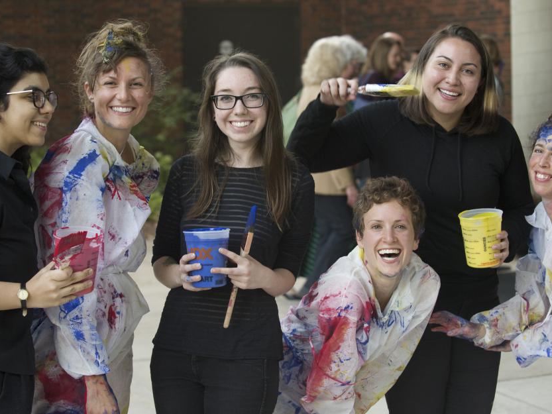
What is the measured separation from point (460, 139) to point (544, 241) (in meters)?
0.51

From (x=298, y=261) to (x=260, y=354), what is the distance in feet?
1.75

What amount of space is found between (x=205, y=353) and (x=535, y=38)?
1052cm

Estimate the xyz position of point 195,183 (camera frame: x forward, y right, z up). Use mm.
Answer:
(5869, -282, 81)

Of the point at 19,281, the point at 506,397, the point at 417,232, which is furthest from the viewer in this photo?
the point at 506,397

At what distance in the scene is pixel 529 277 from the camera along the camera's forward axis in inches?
261

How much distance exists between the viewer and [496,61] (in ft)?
47.2

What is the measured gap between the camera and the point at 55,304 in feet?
16.3

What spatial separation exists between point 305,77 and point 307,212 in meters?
7.66

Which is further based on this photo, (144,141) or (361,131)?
(144,141)

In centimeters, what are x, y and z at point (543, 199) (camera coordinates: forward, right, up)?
(647, 104, 3)

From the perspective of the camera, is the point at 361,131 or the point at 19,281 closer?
the point at 19,281

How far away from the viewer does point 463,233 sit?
242 inches

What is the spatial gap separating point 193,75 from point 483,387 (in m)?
21.0

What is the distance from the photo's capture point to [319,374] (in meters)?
6.05

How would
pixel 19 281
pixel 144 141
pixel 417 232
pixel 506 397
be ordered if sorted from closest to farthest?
pixel 19 281
pixel 417 232
pixel 506 397
pixel 144 141

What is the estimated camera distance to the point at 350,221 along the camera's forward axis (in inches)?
529

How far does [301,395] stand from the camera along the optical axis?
654 centimetres

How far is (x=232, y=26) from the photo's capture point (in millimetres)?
26949

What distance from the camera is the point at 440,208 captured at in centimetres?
648

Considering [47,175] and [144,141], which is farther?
[144,141]

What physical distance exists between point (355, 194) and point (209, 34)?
14290 millimetres

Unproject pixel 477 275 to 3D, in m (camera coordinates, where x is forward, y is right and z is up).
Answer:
(6.58, 0.79, -0.27)
